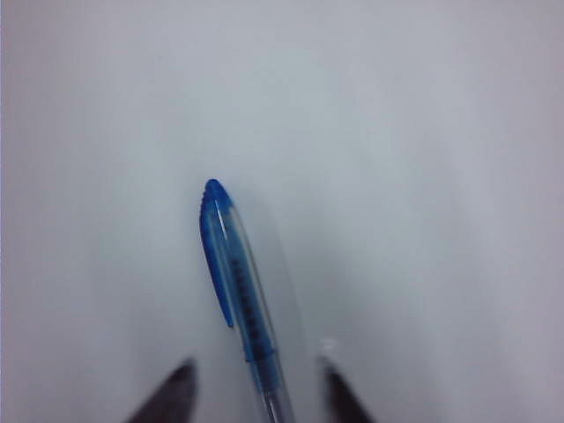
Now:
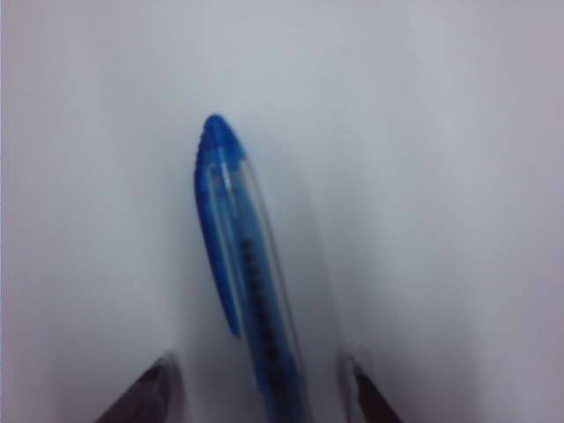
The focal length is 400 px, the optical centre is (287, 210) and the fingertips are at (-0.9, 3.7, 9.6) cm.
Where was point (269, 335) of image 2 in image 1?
[252, 322]
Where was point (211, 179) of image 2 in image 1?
[211, 221]
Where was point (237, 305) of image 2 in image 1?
[230, 304]
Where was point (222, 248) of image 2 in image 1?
[219, 267]
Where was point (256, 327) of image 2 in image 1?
[244, 317]
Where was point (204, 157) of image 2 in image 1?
[205, 207]
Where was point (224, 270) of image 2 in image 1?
[221, 281]
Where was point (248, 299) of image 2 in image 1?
[237, 299]
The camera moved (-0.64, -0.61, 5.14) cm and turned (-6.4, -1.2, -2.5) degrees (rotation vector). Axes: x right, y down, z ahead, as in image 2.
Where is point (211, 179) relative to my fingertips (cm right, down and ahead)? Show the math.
Same point in image 1: (211, 221)
Lens distortion: small
Without the rotation = (211, 221) rotated by (6.4, 1.2, 2.5) degrees = (220, 173)
Parallax in x = 220 - 211 = 9 px, too small to triangulate
Estimated depth ≈ 10.2 cm
Right of the camera = (x - centre x) · depth / focal length = (211 - 287) · 10.2 / 400 = -1.9 cm
Down from the camera = (y - centre y) · depth / focal length = (179 - 210) · 10.2 / 400 = -0.8 cm
From the fingertips = (right, down, depth) - fingertips = (-1.9, -0.8, 10.2) - (-0.9, 3.7, 9.6) = (-1.0, -4.5, 0.6) cm
Would the fingertips close on that exact spot? no
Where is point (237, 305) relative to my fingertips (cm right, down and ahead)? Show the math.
Same point in image 1: (230, 304)
Lens distortion: small
Without the rotation = (230, 304) rotated by (6.4, 1.2, 2.5) degrees = (237, 255)
Parallax in y = 255 - 305 = -50 px
Pixels from centre = 255 - 210 = 45 px
Depth = (focal length · move down - pixels from centre · move ahead) / parallax = (400 · (-0.61) - 45 · 5.14) / (-50) = (-244 - 231.3) / (-50) = -475.3 / (-50) = 9.5 cm
Right of the camera = (x - centre x) · depth / focal length = (237 - 287) · 9.5 / 400 = -1.2 cm
Down from the camera = (y - centre y) · depth / focal length = (305 - 210) · 9.5 / 400 = 2.3 cm
From the fingertips = (right, down, depth) - fingertips = (-1.2, 2.3, 9.5) - (-0.9, 3.7, 9.6) = (-0.3, -1.4, -0.1) cm
Would the fingertips close on that exact spot? maybe
